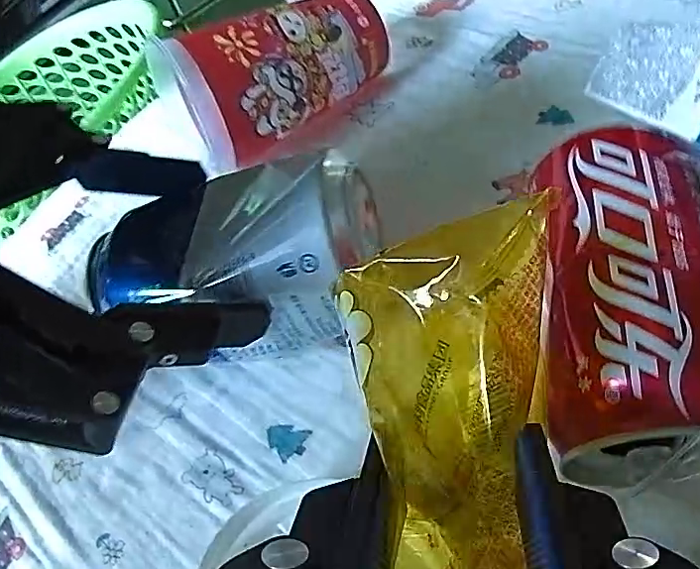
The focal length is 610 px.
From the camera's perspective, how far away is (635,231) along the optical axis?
16.4cm

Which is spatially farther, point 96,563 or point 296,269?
point 96,563

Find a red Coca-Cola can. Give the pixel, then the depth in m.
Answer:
(633, 297), 0.152 m

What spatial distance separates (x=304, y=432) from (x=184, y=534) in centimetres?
6.4

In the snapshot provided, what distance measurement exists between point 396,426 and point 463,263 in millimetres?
37

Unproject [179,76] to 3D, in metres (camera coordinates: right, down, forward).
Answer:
(-0.082, -0.095, 0.267)

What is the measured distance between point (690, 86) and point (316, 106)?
19.5 cm

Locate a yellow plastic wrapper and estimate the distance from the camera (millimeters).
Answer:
(454, 368), 118 millimeters

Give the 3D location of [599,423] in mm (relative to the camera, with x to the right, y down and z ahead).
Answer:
(63, 36, 144)

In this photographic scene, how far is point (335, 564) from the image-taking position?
0.08 metres

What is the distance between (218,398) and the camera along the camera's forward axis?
251 millimetres

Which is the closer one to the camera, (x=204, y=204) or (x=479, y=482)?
(x=479, y=482)

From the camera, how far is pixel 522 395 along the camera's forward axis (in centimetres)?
11.8

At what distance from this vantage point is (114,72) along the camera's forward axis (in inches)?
22.38

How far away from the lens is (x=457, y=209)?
0.881 ft

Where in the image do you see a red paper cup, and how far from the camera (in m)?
[286,69], 0.284 m

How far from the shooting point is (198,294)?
0.20m

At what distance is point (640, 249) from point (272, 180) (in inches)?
4.74

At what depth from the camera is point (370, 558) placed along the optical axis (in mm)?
79

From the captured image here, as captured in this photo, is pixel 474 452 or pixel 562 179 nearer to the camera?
pixel 474 452
